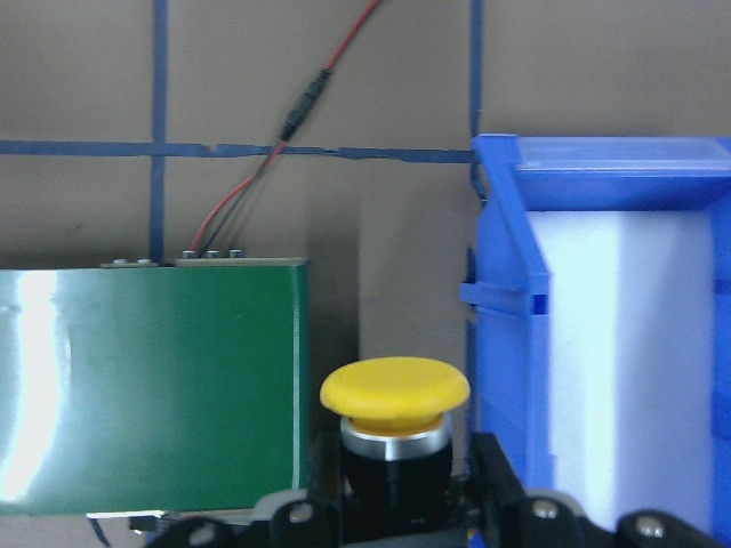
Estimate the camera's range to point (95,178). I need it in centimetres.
38.7cm

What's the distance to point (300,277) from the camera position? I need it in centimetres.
33.5cm

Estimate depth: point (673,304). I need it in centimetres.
39.7cm

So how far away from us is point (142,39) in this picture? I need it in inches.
15.3in

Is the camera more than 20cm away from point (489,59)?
Yes

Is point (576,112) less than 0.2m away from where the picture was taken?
No

